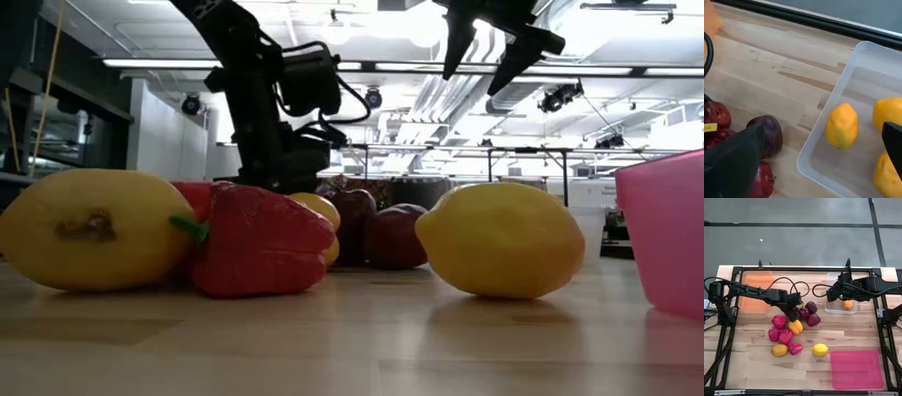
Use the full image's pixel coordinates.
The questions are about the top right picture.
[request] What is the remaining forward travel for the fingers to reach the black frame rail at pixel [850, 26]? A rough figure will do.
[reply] ~34 cm
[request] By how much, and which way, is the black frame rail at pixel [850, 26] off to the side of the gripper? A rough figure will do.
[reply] right 8 cm
